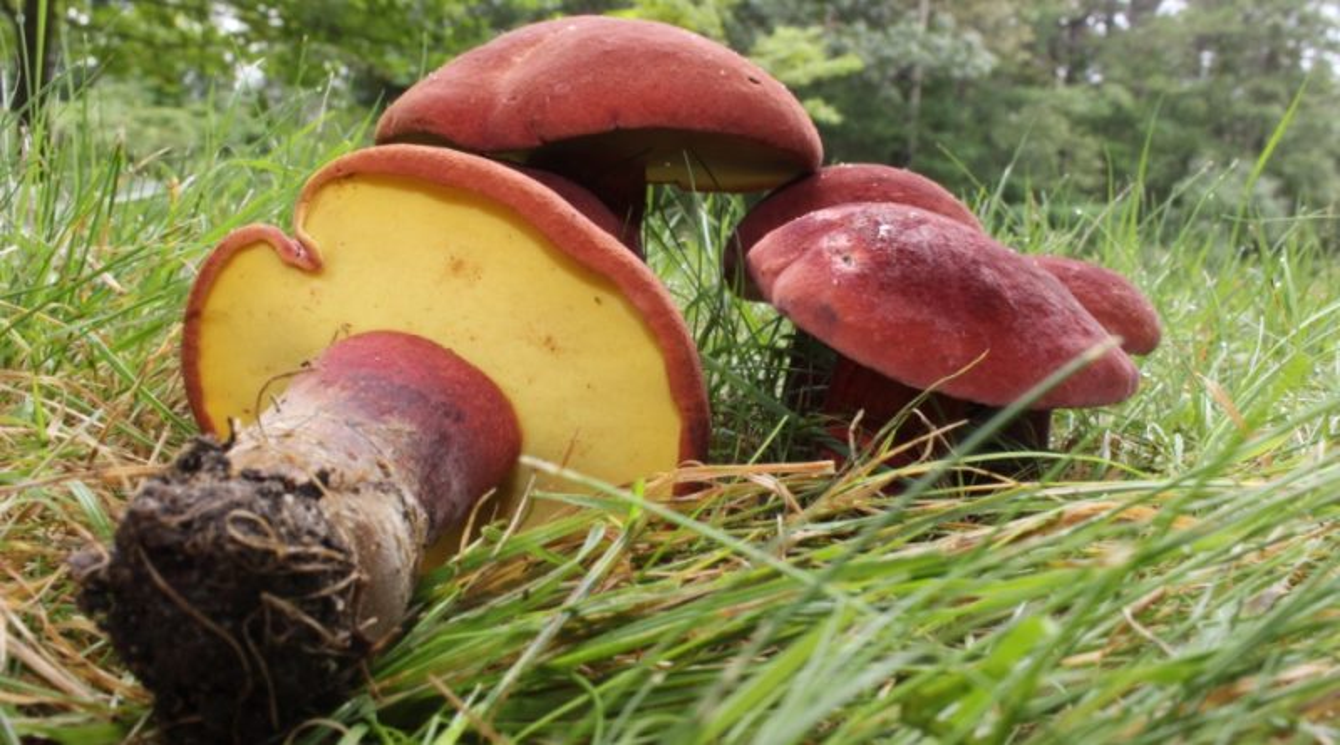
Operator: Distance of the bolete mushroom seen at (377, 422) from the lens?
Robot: 0.248 metres
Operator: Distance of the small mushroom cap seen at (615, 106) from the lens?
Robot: 0.302 metres
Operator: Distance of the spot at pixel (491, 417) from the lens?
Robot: 0.267 metres
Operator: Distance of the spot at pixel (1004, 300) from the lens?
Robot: 0.271 metres
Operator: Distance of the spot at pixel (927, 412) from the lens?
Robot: 0.306 metres
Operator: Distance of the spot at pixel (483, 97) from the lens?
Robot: 0.315 metres
